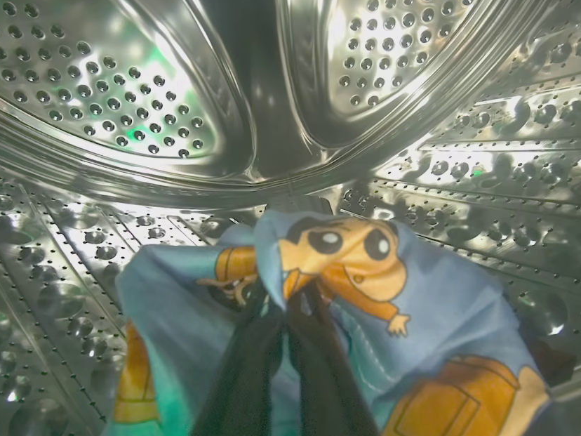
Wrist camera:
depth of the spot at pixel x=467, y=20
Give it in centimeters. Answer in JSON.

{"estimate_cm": 23.4}

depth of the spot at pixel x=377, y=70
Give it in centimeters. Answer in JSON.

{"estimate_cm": 26.1}

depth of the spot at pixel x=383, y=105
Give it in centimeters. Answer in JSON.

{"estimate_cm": 28.0}

